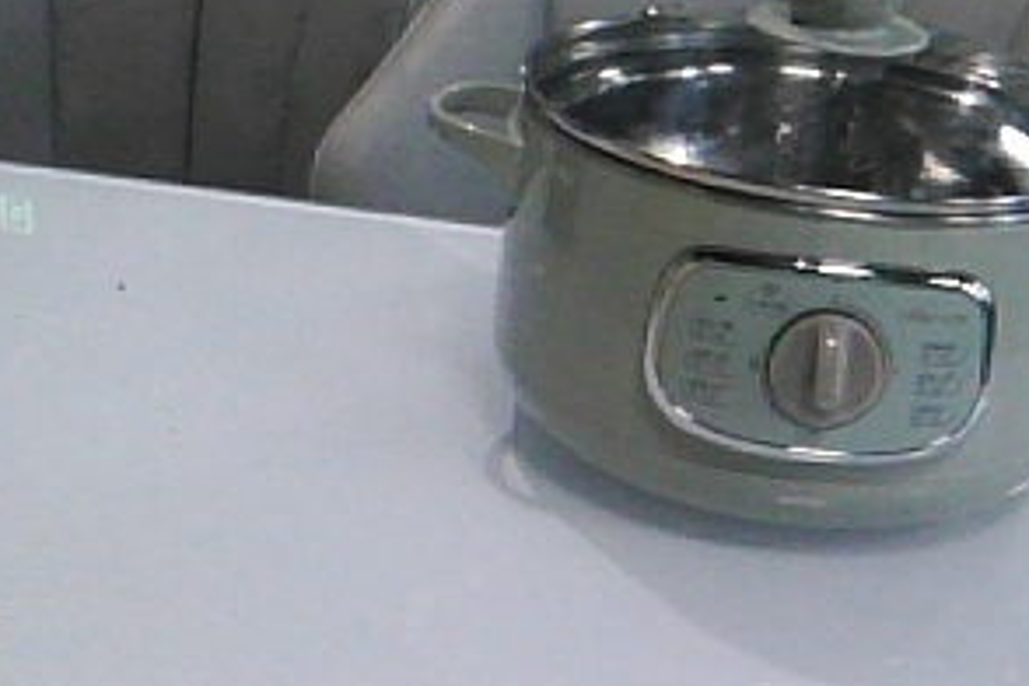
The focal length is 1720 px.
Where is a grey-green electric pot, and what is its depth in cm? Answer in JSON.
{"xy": [806, 267], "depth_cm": 57.6}
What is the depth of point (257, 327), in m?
0.765
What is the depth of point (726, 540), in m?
0.647
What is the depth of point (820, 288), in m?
0.577
